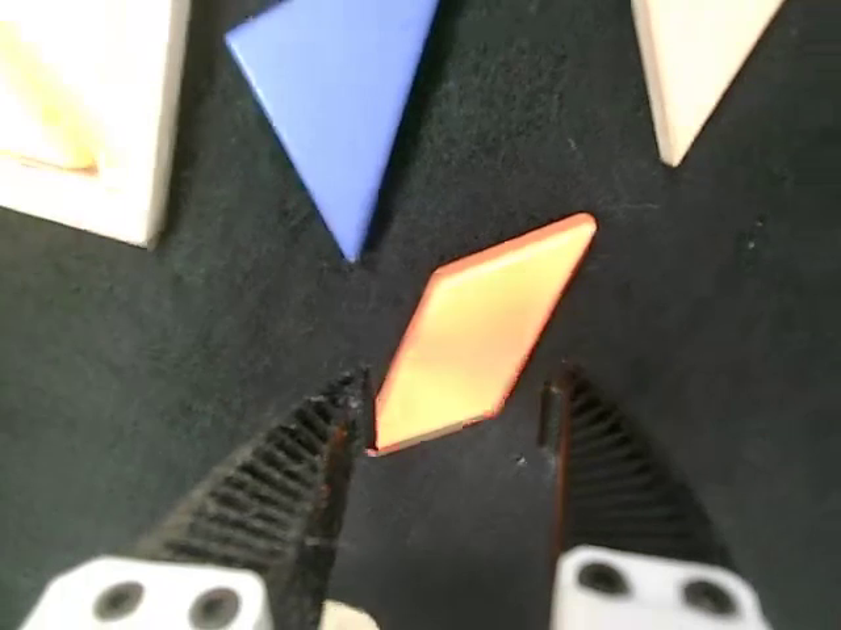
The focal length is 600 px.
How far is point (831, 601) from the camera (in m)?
0.18
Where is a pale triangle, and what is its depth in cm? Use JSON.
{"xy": [697, 59], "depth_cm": 11.1}
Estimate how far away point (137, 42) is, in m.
0.11
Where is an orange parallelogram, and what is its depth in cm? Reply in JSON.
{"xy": [480, 334], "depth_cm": 13.5}
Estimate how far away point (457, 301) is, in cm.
13.1
